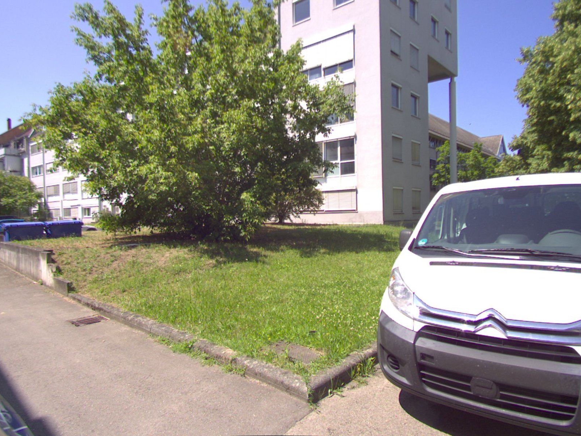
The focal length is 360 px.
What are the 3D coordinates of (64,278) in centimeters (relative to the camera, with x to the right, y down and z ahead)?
(-507, 131, 794)

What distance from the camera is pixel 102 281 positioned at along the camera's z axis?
7.62 m

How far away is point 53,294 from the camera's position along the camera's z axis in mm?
7559

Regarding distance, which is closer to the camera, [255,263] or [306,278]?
[306,278]

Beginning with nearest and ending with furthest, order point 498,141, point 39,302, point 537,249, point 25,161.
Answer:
point 537,249
point 39,302
point 25,161
point 498,141

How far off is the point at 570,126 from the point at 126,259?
58.0 ft

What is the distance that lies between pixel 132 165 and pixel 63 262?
2.89m

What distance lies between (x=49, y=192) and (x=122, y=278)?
4982 centimetres

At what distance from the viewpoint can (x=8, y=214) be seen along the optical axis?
1788 inches

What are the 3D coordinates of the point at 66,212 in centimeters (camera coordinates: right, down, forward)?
(-2854, -67, 4519)

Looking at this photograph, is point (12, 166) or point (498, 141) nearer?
point (12, 166)

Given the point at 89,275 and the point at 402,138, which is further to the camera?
the point at 402,138

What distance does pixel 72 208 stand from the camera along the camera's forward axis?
43.9m

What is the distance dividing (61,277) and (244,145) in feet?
16.6

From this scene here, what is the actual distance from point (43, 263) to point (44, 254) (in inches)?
74.4

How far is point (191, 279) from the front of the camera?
7.66 m

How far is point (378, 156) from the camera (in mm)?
20690

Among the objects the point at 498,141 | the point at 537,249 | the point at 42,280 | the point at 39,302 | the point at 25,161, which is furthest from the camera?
the point at 498,141

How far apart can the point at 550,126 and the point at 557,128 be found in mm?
579

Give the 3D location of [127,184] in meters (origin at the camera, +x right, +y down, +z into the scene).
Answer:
(-4.28, -0.85, 9.35)

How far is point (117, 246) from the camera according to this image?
469 inches

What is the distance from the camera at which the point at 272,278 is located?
24.6ft

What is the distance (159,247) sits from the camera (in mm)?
11144
